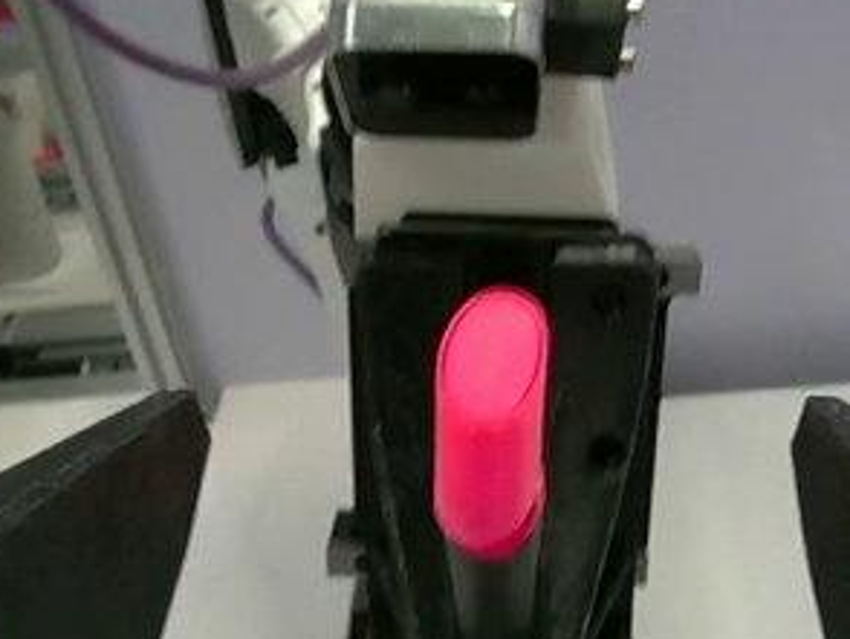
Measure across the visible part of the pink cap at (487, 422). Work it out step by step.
True span: about 1.7 cm
Edges: (436, 420), (546, 425)
Apparent span = sqrt((546 - 436)^2 + (425 - 420)^2) = 110 px
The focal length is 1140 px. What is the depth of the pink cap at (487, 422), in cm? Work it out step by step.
Distance = focal length * true span / apparent span = 1140 * 1.7 / 110 = 17.6 cm
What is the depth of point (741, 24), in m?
0.771
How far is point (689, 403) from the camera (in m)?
0.869
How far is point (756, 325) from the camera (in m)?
0.893
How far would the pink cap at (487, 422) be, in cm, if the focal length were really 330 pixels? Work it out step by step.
Distance = focal length * true span / apparent span = 330 * 1.7 / 110 = 5.1 cm
